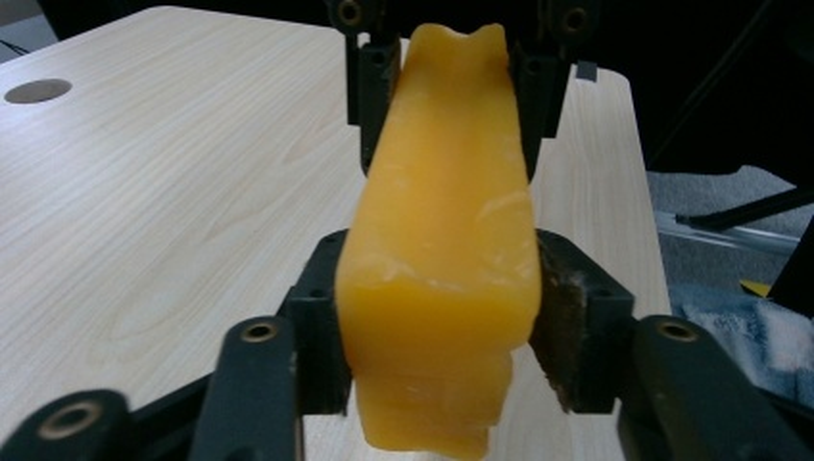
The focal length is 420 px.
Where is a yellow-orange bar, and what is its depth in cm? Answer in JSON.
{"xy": [438, 271], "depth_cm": 6.5}
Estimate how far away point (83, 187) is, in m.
0.27
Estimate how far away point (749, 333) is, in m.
0.24
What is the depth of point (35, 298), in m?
0.21
